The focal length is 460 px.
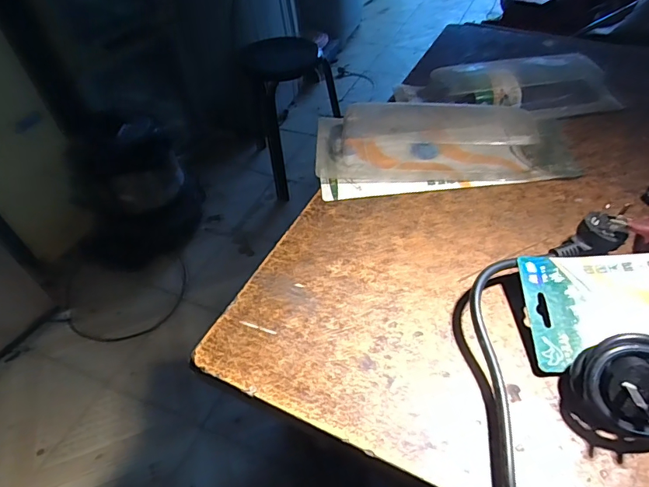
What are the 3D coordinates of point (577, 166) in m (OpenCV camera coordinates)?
(0.244, -0.074, 0.424)

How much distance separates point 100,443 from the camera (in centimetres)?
110.9

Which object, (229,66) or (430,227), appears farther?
(229,66)

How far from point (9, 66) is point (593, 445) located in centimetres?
151.1

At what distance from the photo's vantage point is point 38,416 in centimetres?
117.9

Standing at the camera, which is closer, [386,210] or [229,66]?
[386,210]

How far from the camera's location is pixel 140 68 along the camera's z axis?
173.5cm

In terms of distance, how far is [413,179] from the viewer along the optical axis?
1.408ft

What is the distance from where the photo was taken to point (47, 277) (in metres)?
1.535

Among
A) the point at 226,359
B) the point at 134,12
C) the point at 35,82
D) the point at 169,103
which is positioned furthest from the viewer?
the point at 169,103

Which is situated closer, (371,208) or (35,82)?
(371,208)

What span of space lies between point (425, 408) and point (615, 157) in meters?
0.328

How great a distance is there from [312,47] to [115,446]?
1.247m

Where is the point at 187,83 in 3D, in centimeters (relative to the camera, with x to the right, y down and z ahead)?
(-50.8, -59.8, 175.0)

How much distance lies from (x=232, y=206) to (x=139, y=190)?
1.127 feet

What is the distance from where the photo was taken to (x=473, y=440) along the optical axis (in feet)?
0.891

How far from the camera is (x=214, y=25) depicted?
1657 millimetres

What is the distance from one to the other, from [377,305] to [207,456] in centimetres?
87.0

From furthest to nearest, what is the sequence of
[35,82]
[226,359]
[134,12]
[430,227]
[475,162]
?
[134,12] → [35,82] → [475,162] → [430,227] → [226,359]

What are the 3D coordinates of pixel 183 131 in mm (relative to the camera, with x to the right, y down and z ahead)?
(-553, -443, 1843)

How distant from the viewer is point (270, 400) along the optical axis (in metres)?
0.300

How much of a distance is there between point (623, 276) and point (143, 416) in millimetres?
1103

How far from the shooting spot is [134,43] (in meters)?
1.684
